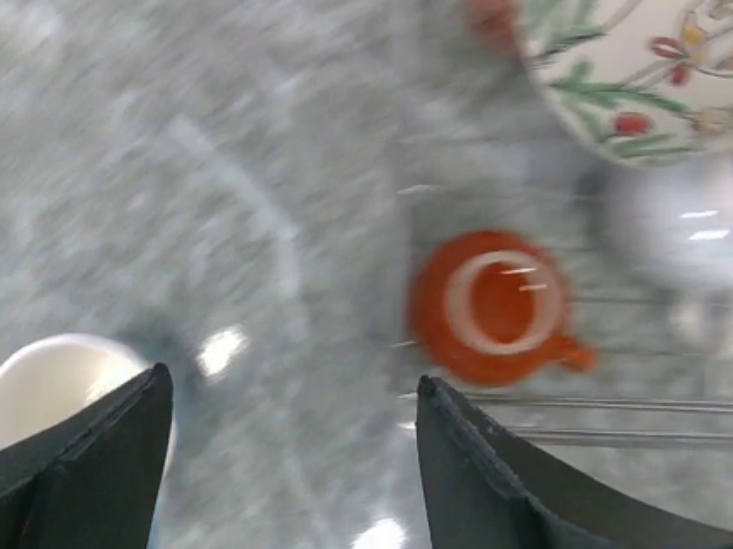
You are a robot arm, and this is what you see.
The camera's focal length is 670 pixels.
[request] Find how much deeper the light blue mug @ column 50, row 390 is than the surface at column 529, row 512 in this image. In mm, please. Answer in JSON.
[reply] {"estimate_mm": 210}
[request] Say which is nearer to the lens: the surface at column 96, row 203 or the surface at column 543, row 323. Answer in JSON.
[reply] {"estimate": "surface at column 543, row 323"}
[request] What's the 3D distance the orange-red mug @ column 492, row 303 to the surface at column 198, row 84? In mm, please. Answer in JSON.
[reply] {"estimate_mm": 223}
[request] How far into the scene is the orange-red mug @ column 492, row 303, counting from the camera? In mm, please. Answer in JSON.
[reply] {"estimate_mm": 327}
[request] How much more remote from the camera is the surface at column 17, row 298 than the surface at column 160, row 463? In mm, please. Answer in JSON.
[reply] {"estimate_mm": 240}
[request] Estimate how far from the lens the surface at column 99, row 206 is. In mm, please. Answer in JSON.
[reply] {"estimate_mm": 389}
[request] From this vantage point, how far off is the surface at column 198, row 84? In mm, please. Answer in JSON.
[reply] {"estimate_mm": 405}
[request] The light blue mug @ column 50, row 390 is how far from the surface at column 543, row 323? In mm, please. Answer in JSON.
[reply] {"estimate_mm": 233}
